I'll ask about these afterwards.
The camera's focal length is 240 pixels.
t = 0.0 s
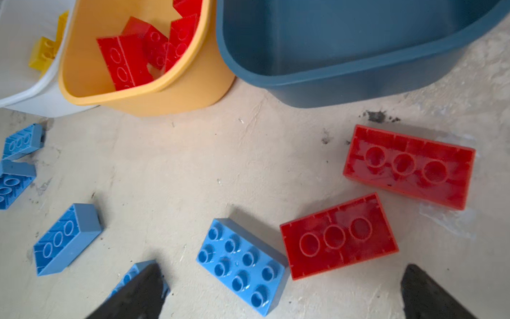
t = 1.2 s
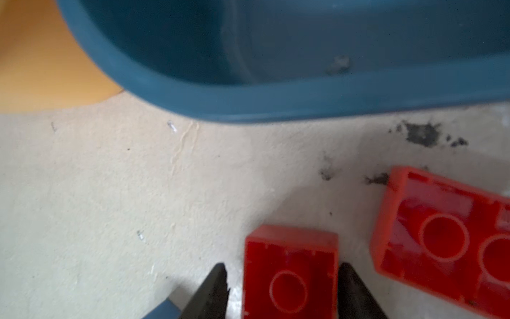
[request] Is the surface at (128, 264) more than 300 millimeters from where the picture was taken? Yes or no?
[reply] No
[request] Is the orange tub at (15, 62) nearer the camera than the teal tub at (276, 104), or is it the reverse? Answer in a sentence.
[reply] The teal tub is in front.
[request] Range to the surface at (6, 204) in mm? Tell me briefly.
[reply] Roughly 167 millimeters.
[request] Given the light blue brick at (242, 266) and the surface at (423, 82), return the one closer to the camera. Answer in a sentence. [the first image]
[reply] It looks like the surface at (423, 82) is nearer.
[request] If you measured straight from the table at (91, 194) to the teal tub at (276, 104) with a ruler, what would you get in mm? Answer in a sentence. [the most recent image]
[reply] It comes to 142 millimeters.
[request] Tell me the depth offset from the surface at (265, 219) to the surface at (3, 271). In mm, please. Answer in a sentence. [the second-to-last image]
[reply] It's 143 millimeters deeper.
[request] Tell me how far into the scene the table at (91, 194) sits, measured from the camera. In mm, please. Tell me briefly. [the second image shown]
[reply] Around 144 millimeters.
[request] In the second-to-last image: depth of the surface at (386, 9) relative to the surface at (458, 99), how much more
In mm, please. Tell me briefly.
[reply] Something like 29 millimeters.
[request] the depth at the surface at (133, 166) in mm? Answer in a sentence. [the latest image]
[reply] It's 135 millimeters away.
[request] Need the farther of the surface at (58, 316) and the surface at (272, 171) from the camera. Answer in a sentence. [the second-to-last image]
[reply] I think the surface at (58, 316).
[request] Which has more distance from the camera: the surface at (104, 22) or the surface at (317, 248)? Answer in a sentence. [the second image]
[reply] The surface at (317, 248), it's more distant.
